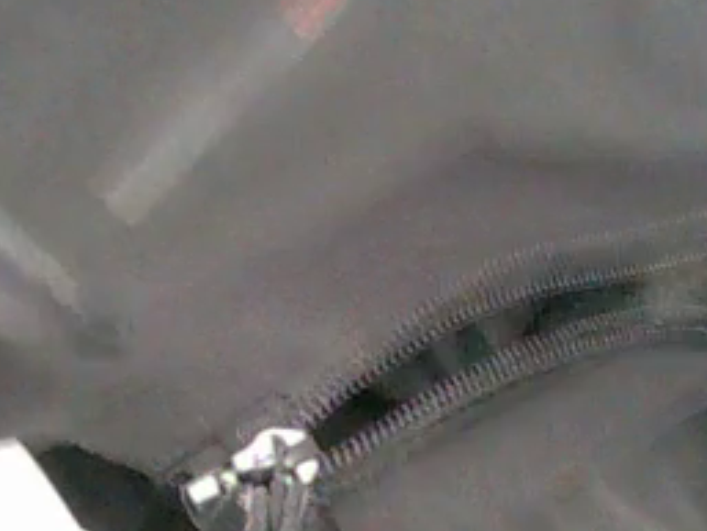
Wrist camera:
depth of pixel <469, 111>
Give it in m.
0.345 metres
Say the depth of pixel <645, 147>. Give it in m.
0.326 metres
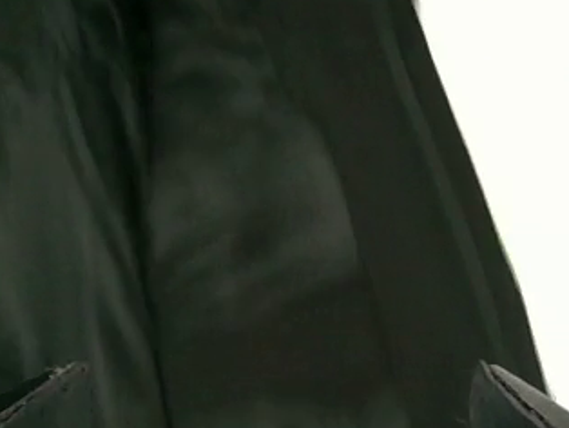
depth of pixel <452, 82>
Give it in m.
0.382 metres
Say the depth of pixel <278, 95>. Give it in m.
0.398 metres
